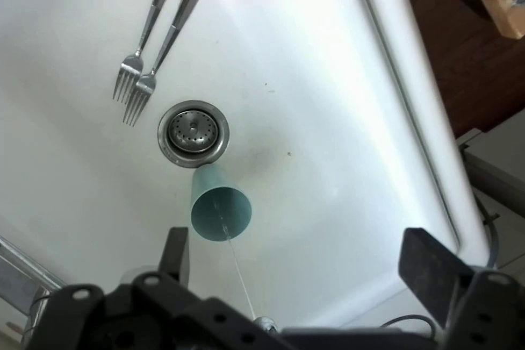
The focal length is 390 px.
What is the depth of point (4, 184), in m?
0.456
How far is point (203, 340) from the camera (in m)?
0.086
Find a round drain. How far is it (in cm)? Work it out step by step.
Pixel: (193, 124)
Edge pixels: (157, 134), (228, 134)
Span in the image = 228 − 157 = 71 px
Physical span ≈ 11.4 cm
Depth = focal length × physical span / span in the image = 390 × 11.4 / 71 = 62.6 cm
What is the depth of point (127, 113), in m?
0.594
